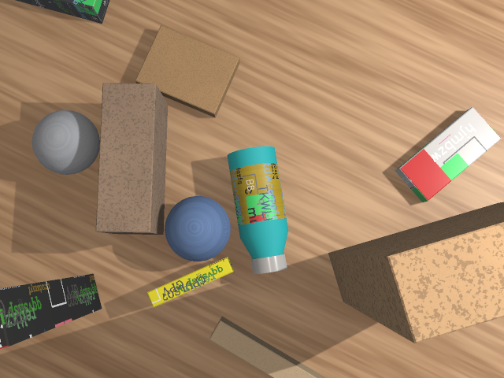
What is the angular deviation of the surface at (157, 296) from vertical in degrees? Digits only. 90
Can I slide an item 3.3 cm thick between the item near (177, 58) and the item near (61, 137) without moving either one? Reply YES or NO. YES
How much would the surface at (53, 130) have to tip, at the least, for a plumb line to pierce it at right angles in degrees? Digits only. 11
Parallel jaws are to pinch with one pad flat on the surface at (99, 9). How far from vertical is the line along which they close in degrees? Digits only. 90
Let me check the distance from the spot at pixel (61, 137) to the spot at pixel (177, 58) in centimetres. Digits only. 12.9
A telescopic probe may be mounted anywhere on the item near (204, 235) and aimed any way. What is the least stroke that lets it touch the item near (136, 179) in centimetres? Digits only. 0.6
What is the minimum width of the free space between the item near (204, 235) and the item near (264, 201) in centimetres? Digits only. 0.7
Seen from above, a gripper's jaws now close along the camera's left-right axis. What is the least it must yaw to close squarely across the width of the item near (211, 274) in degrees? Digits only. 65
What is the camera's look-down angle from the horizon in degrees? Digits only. 84
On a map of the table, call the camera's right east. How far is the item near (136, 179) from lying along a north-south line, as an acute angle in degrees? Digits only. 0
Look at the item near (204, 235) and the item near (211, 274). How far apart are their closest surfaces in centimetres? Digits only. 0.4
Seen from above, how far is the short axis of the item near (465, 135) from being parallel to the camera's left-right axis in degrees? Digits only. 49
